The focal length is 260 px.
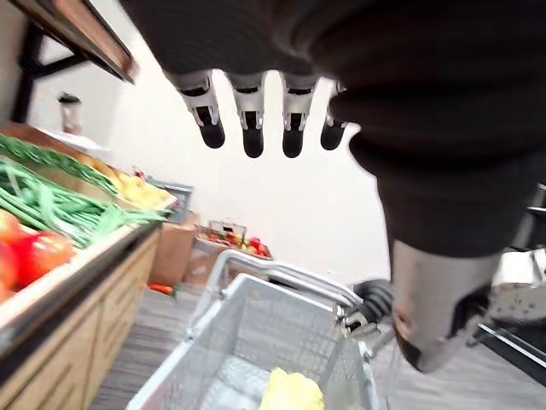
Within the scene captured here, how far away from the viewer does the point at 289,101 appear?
0.15m

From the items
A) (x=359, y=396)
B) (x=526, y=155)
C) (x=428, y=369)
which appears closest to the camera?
(x=526, y=155)

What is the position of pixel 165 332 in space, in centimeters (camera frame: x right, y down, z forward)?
(-41.4, 43.3, 93.8)

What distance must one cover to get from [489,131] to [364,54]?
0.04 metres

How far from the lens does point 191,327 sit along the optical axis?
0.38 metres

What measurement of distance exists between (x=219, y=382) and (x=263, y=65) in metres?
0.64

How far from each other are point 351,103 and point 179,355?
362 millimetres

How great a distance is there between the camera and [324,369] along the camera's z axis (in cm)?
57.9

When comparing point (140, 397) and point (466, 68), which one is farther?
point (140, 397)

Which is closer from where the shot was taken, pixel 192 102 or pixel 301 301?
pixel 192 102

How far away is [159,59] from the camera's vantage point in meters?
0.08

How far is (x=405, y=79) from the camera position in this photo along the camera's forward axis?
5.8 cm

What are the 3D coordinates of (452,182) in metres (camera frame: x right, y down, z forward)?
(0.050, -0.009, 0.074)

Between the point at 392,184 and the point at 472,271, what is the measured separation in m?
0.06

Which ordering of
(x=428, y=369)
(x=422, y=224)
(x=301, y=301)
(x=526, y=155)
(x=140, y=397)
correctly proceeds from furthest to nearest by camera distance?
(x=301, y=301), (x=140, y=397), (x=428, y=369), (x=422, y=224), (x=526, y=155)

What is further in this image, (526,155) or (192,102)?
(192,102)

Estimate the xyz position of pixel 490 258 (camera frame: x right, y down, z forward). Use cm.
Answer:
(8.3, 1.8, 10.1)

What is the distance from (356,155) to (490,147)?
37mm

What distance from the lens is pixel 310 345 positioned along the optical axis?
1.890 feet

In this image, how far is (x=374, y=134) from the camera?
0.08 m

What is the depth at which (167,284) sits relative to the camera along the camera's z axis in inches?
44.97

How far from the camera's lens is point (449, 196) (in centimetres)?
7.8

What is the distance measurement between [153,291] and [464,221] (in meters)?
1.17
